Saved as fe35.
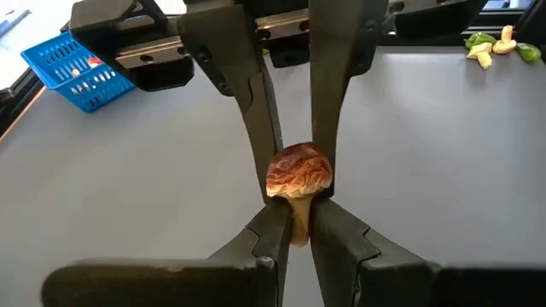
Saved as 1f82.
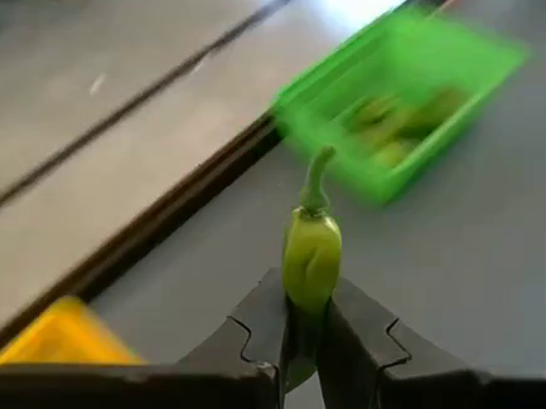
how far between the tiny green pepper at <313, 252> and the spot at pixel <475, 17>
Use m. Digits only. 0.45
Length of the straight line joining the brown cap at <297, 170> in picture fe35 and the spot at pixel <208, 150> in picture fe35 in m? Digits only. 0.25
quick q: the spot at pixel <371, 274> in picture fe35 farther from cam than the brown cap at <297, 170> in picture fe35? nope
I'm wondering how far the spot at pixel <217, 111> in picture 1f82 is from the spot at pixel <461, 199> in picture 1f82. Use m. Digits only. 1.34
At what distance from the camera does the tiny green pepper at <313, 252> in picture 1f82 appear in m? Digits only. 0.08
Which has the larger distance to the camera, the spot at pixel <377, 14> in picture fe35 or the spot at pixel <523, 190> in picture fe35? spot at pixel <523, 190> in picture fe35
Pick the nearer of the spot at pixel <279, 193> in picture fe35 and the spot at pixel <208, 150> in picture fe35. spot at pixel <279, 193> in picture fe35
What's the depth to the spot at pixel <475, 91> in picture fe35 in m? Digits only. 0.36
